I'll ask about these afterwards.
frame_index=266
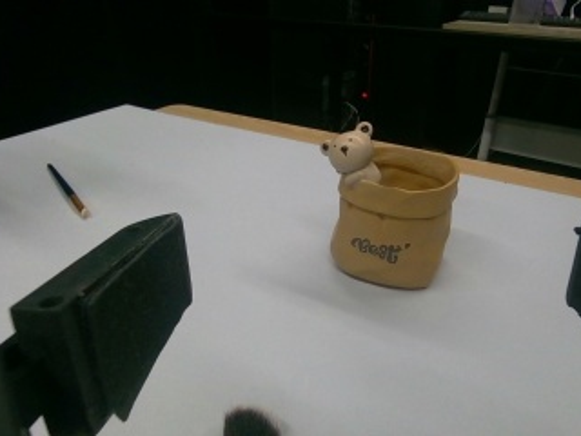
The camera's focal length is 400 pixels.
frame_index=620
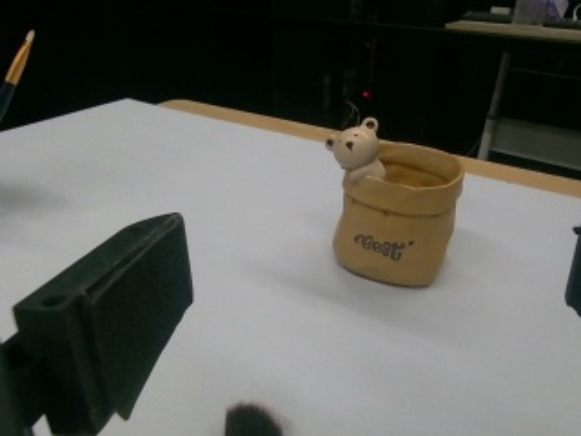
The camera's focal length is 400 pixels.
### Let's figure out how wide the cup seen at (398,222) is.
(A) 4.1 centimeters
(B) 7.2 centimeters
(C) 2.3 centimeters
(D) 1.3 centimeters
B

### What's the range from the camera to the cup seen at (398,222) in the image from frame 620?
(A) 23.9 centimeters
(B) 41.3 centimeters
A

